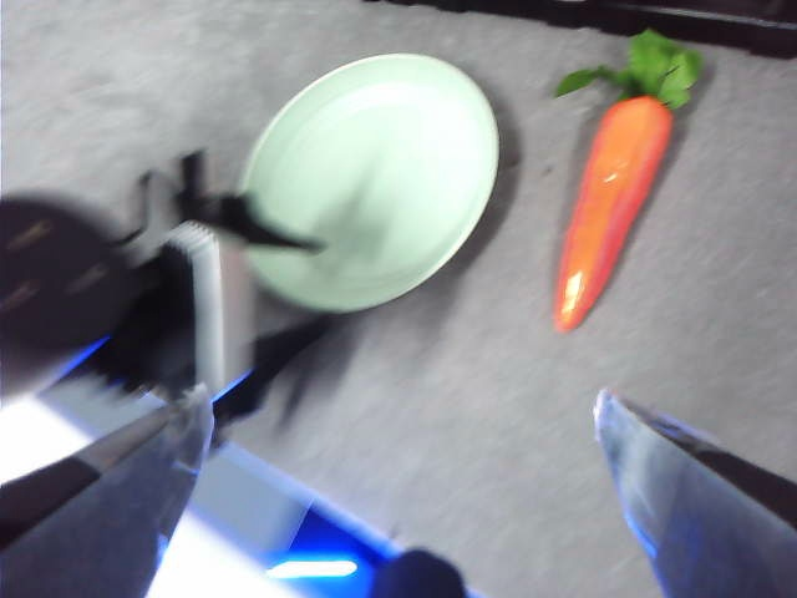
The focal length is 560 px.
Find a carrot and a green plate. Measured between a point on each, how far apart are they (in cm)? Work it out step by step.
Carrot: at (629, 146), depth ≈ 32.2 cm
Green plate: at (375, 165), depth ≈ 42.5 cm
Difference across the image ≈ 15.2 cm
Depth difference = 42.5 − 32.2 = 10.3 cm
Total distance = √(difference across the image² + depth difference²) = √(15.2² + 10.3²) = 18.4 cm
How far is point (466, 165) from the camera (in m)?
0.392
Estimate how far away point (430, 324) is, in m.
0.370
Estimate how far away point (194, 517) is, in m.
0.393
